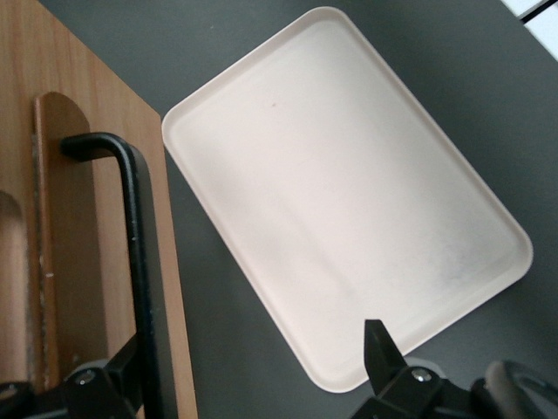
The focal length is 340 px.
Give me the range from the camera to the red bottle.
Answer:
I'd need a view that shows the red bottle, and this one doesn't.
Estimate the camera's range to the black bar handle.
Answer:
126 mm
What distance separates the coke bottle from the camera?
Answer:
I can't find the coke bottle in this picture.
